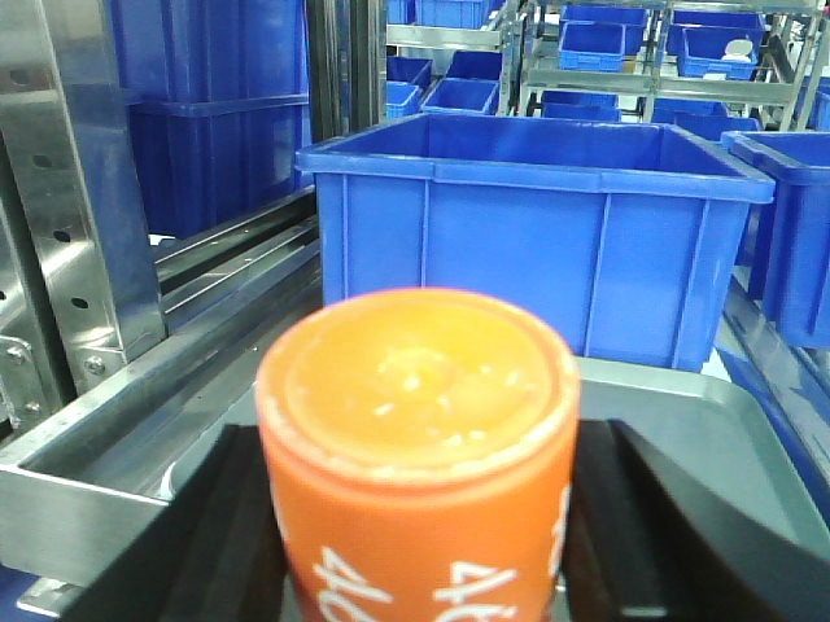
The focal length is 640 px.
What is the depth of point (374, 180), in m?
0.51
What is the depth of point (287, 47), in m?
1.00
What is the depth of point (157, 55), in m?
0.76
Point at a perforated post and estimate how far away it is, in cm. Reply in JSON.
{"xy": [65, 195], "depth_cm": 41.0}
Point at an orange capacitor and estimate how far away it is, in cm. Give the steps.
Pixel: (418, 429)
Edges: (265, 455), (573, 455)
Apparent size = 573 - 265 = 308 px
Actual size ~ 4.1 cm
Depth = focal length * actual size / apparent size = 640 * 4.1 / 308 = 8.5 cm
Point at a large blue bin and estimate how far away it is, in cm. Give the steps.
Pixel: (532, 220)
Edges: (317, 196), (735, 257)
Apparent size = sqrt((735 - 317)**2 + (257 - 196)**2) = 422 px
Actual size ~ 32.5 cm
Depth = focal length * actual size / apparent size = 640 * 32.5 / 422 = 49.3 cm
